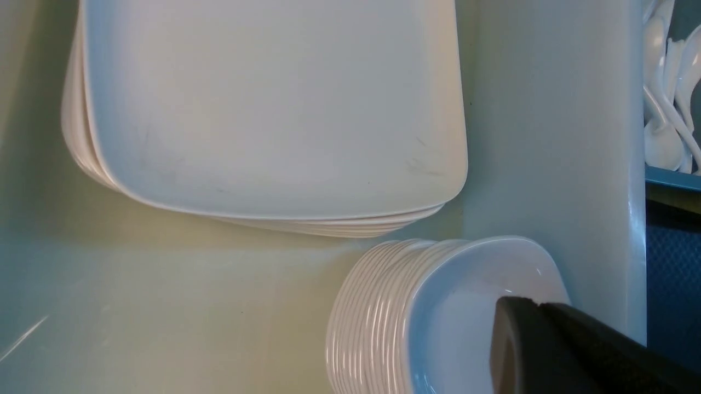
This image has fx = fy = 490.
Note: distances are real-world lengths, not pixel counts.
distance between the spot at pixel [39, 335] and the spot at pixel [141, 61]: 16.8 centimeters.
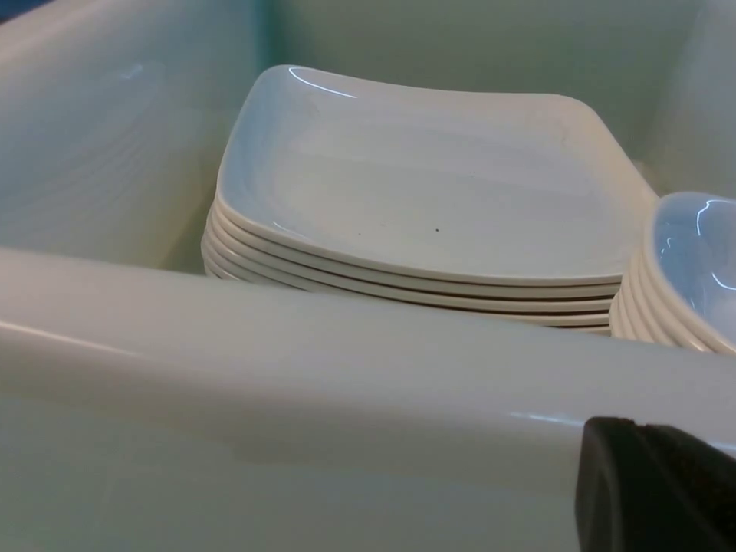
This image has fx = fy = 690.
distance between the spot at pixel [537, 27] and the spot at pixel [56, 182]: 41.6 centimeters.
